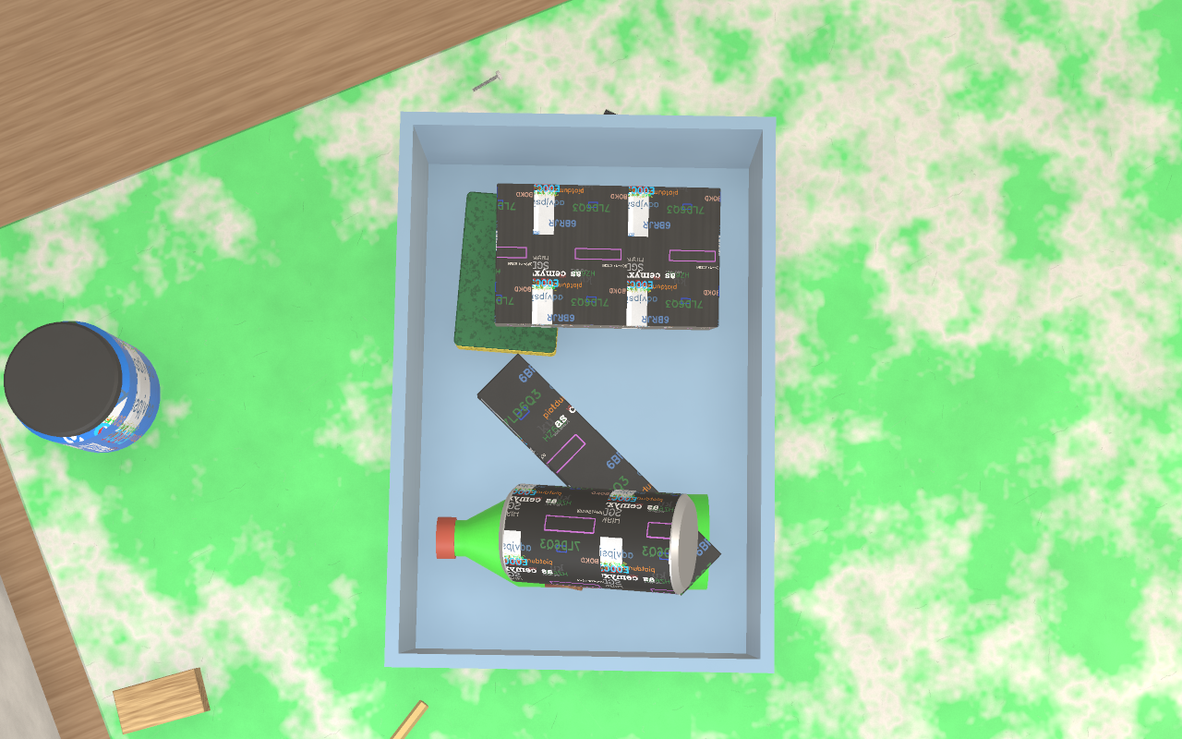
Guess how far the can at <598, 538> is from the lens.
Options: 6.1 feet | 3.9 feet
3.9 feet
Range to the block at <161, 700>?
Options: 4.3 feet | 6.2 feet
4.3 feet
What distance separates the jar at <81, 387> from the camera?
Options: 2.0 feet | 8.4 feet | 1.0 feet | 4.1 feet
4.1 feet
